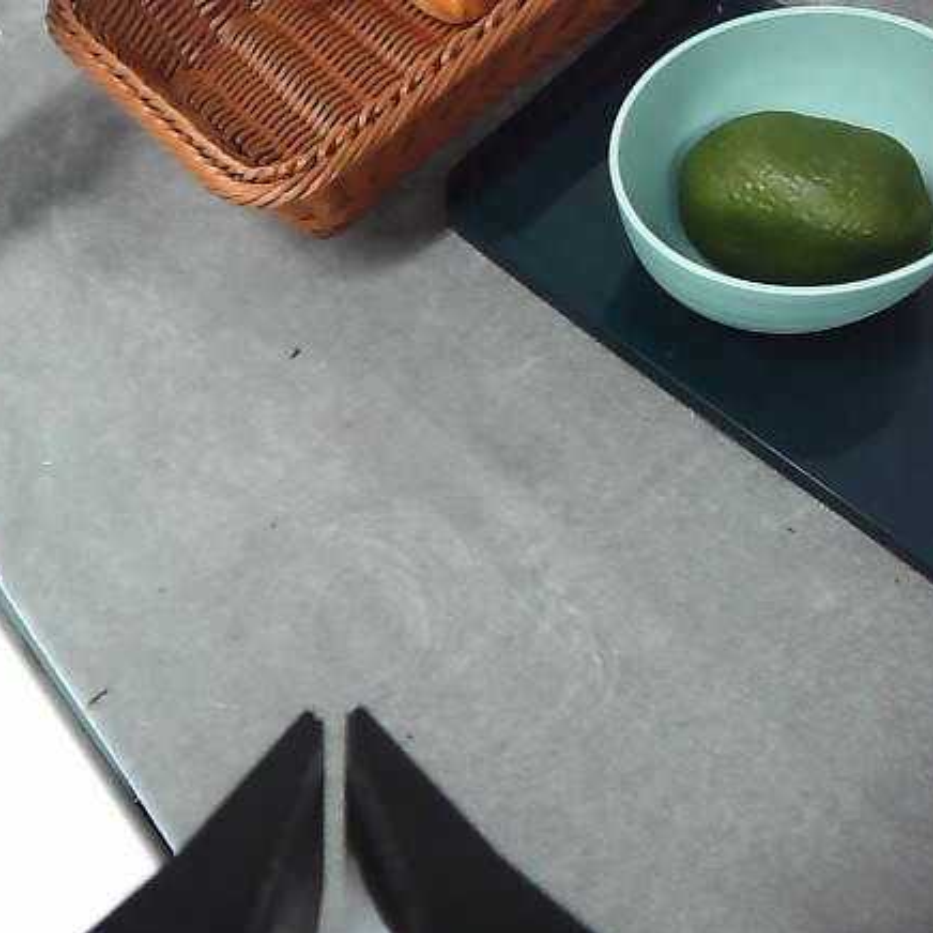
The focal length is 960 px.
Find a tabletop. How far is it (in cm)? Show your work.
Pixel: (484, 643)
Edge pixels: (151, 805), (546, 306)
Size in the image = √((546 - 151)² + (805 - 306)²) = 636 px
Actual size ≈ 23.9 cm
Distance from the camera = focal length · actual size / size in the image = 960 · 23.9 / 636 = 36.1 cm
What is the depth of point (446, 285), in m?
0.40
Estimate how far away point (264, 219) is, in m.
0.44
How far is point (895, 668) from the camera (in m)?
0.30
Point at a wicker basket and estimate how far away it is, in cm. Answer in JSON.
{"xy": [270, 95], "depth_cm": 45.7}
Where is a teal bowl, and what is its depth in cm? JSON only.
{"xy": [655, 95], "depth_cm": 33.8}
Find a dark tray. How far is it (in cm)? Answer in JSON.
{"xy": [891, 429], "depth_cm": 32.4}
